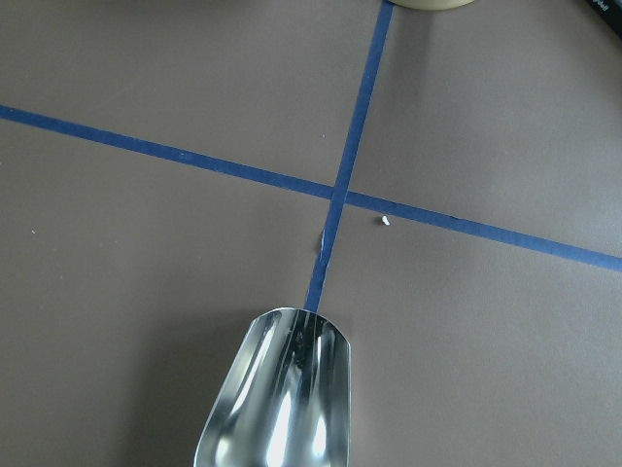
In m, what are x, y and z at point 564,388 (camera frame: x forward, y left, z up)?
(0.325, -0.182, -0.113)

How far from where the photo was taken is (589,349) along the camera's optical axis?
32.7cm

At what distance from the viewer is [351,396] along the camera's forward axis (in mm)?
322

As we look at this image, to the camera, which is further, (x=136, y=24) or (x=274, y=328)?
(x=136, y=24)

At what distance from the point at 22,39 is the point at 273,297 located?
0.279m

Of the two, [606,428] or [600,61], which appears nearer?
[606,428]

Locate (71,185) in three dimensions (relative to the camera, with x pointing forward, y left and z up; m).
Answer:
(0.337, 0.181, 0.035)

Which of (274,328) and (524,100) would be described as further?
(524,100)

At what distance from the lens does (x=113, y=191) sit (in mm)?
337

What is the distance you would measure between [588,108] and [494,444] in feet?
0.855

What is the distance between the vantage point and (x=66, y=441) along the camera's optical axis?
12.60 inches

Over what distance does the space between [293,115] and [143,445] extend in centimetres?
26.4

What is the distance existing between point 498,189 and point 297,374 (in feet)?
0.656

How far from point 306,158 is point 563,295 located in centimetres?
21.5

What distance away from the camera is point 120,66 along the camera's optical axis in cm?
34.5

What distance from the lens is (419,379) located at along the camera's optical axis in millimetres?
325

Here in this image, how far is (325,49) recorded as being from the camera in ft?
1.139

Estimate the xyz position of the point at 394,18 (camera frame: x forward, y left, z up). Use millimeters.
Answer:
(350, -64, 166)

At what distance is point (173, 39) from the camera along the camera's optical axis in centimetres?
34.8

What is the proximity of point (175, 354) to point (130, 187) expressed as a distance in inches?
5.05

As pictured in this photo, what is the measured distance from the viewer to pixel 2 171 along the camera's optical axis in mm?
338
